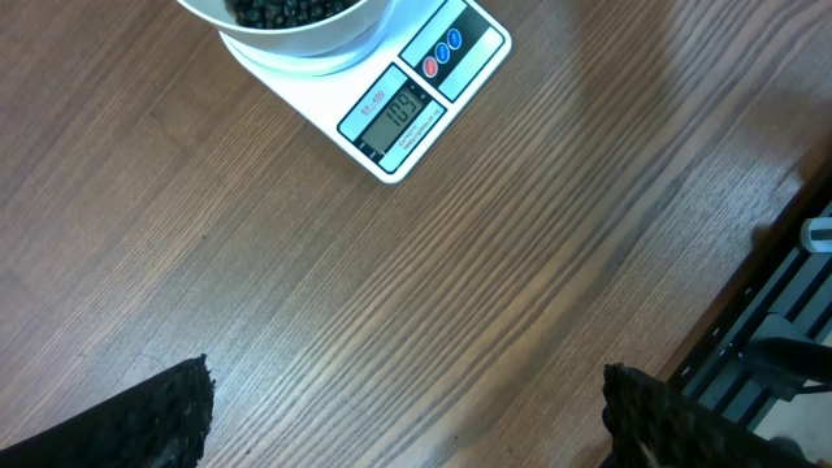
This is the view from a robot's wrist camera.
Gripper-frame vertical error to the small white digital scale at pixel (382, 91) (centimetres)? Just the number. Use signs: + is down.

-3.0

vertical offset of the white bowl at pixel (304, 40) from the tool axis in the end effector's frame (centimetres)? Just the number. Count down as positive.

-6.6

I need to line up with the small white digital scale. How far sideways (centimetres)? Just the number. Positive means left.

2.6

